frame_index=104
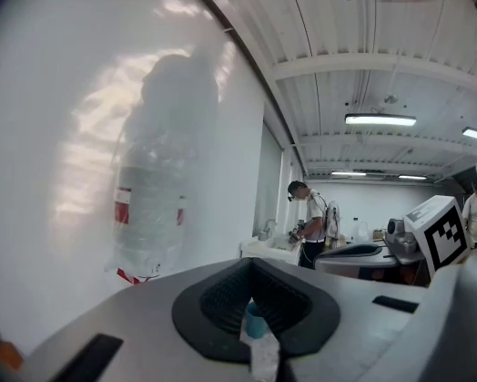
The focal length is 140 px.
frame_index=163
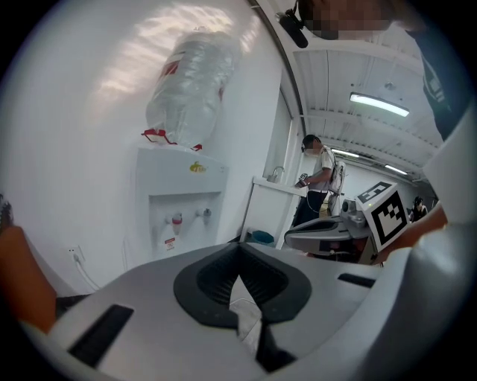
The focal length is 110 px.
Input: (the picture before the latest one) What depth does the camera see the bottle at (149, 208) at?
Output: 1.2 feet
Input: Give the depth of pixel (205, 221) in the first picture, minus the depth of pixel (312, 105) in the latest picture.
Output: -4.1 feet
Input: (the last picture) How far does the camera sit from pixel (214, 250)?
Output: 0.3 feet
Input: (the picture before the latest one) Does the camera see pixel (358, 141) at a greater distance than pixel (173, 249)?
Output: yes
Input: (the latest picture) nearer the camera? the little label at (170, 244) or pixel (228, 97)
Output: the little label at (170, 244)
